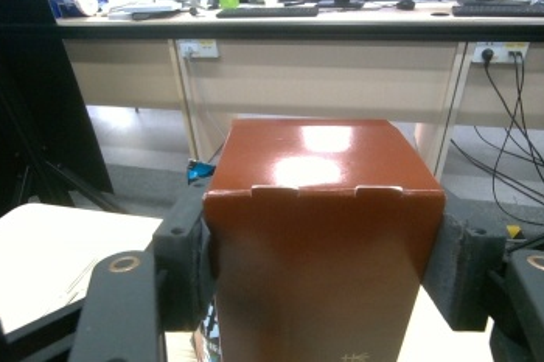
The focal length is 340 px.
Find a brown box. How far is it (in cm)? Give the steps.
Pixel: (324, 202)
Opposite edges: (213, 240), (432, 240)
Size in pixels = 432 - 213 = 219 px
Actual size: about 5.3 cm
Depth = focal length * actual size / size in pixels = 340 * 5.3 / 219 = 8.2 cm
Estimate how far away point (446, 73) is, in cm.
131.3
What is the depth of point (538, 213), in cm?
138.9
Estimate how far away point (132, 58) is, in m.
1.553
